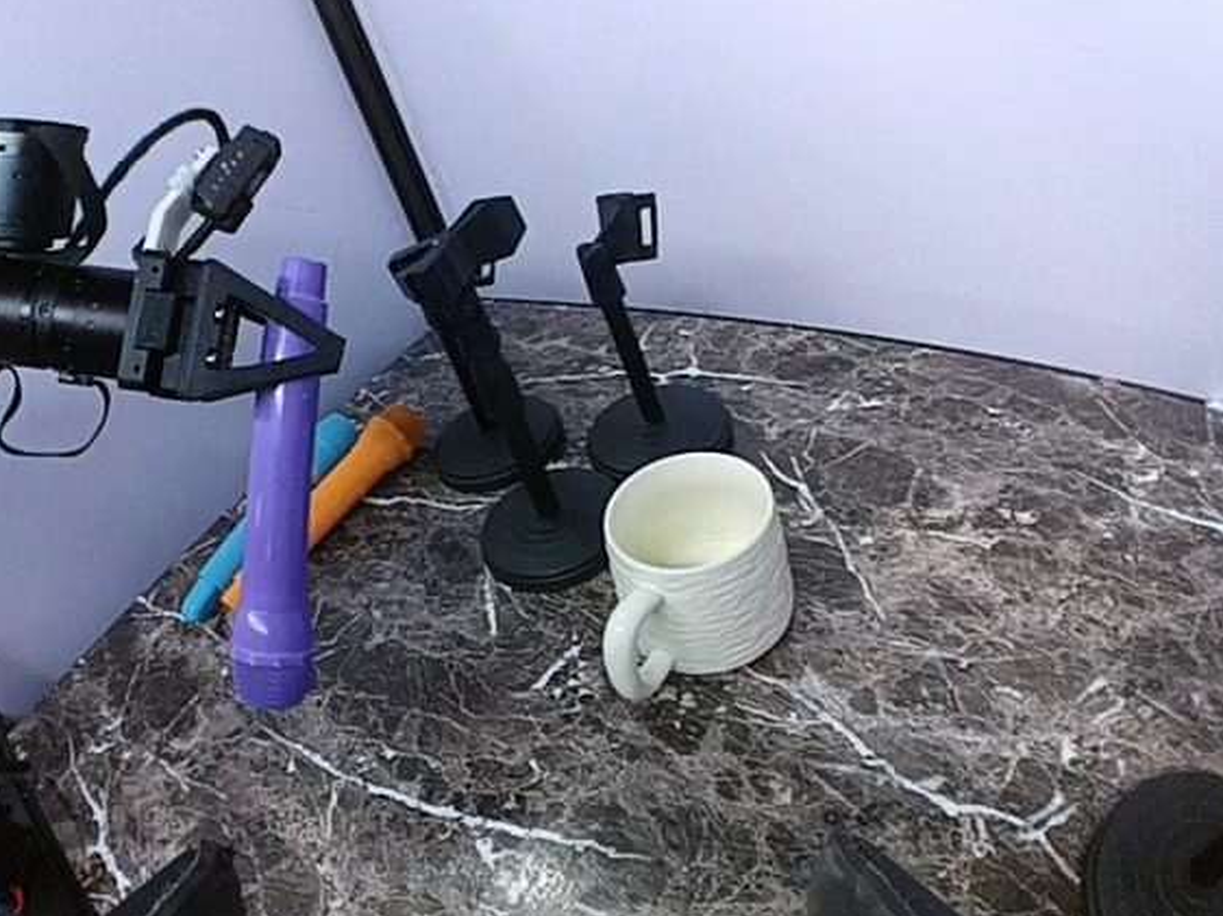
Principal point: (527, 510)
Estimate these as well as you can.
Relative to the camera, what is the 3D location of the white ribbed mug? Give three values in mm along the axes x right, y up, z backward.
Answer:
(97, -12, -425)
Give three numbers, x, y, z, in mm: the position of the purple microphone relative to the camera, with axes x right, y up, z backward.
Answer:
(-126, -59, -355)
